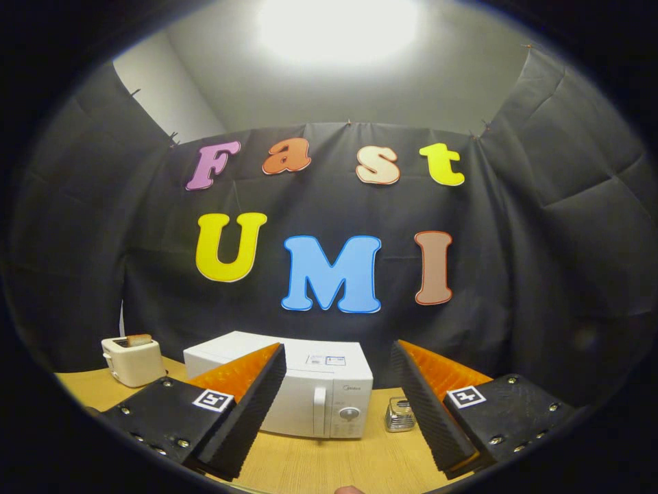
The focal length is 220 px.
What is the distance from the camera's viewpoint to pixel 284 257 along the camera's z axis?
792 millimetres

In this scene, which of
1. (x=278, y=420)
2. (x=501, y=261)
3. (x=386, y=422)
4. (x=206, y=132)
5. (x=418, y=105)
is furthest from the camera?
(x=206, y=132)

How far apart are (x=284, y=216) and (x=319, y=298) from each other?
37.4 centimetres

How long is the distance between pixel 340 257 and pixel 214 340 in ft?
1.658

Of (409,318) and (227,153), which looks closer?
(409,318)

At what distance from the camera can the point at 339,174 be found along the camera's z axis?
85.9cm

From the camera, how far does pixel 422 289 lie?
704 mm

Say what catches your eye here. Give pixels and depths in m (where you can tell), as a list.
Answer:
- wooden table [319,463]
- small clear glass jar [400,415]
- cream toaster [131,360]
- white microwave [312,391]: 0.327 m

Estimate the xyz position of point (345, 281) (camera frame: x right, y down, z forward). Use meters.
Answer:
(0.056, 0.134, 0.750)

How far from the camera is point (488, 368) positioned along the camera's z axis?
0.523m

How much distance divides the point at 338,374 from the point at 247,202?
0.790 meters

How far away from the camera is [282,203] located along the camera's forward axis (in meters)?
0.852

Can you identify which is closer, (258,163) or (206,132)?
(258,163)

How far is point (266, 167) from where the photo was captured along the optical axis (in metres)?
0.909

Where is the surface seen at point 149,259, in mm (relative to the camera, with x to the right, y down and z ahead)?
(-836, 52, 796)

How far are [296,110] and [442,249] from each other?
6.890 feet

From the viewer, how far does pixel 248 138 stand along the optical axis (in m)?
0.983

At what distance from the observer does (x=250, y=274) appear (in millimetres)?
783
